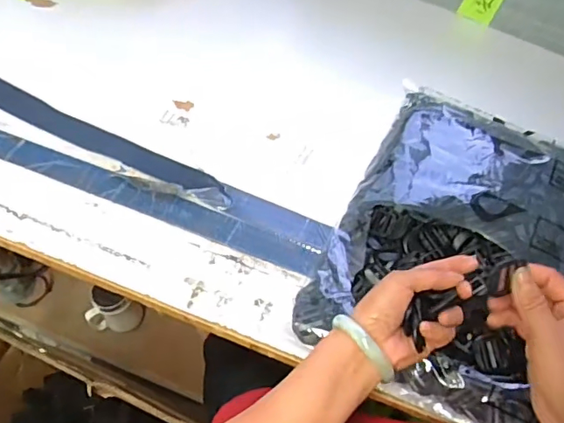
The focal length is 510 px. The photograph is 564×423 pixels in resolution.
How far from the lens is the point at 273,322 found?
1.774 ft

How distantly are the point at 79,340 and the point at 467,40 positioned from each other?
0.980m

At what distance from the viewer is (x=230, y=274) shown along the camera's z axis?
57.1cm

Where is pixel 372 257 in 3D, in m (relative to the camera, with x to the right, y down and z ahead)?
(0.103, 0.052, 0.575)

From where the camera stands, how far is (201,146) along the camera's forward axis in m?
0.666

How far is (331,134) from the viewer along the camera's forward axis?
2.277ft

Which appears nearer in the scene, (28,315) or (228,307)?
(228,307)

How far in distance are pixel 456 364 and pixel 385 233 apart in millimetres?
165

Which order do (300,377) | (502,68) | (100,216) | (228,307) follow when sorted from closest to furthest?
(300,377) → (228,307) → (100,216) → (502,68)

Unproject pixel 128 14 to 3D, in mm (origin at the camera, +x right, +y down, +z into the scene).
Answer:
(-239, -309, 831)

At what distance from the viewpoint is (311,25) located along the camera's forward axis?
87.4 cm

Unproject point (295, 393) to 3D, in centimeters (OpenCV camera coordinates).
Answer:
(1.0, 14.1, 39.0)

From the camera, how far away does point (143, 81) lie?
2.460 ft

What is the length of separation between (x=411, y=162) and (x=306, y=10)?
0.397 m

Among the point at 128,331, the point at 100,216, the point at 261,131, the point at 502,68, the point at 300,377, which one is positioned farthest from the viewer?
the point at 128,331

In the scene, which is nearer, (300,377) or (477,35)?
(300,377)

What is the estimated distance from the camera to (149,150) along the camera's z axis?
663 mm

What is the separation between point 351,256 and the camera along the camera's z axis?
1.819 feet

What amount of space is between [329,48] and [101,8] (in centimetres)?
36.7

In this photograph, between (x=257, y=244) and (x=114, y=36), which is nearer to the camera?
(x=257, y=244)

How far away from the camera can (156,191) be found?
2.046 feet

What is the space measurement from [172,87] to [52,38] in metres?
0.231

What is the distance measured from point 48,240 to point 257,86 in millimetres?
358
